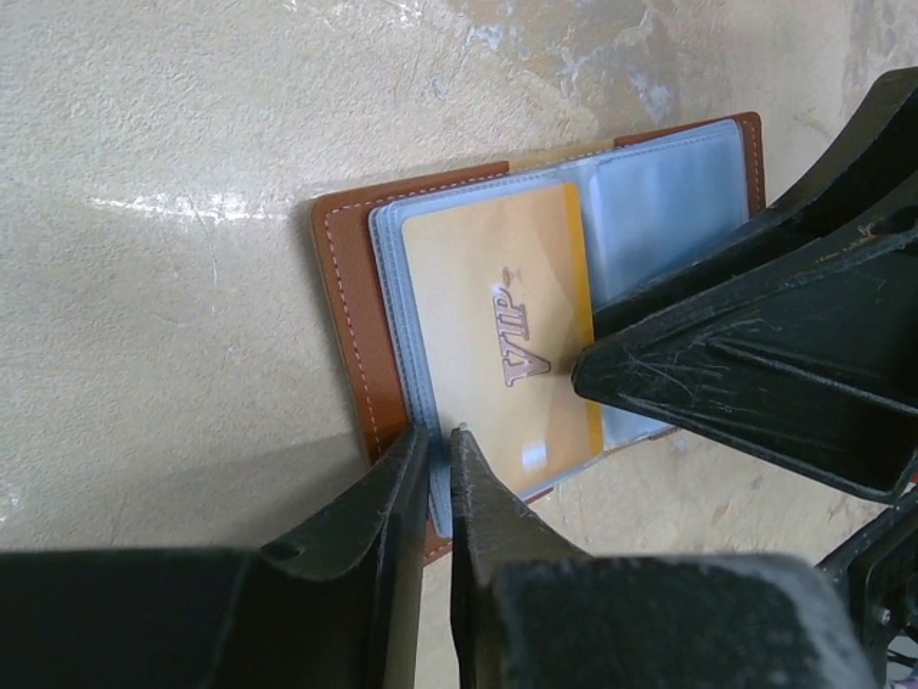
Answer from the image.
> How far does the TCP still need to travel forward to reach the level of the gold card at pixel (x=498, y=264)?
(1) 1.8 centimetres (2) 3.7 centimetres
2
> The gold card at pixel (x=498, y=264) sits on which side of the fingers, left or right?
(1) right (2) left
1
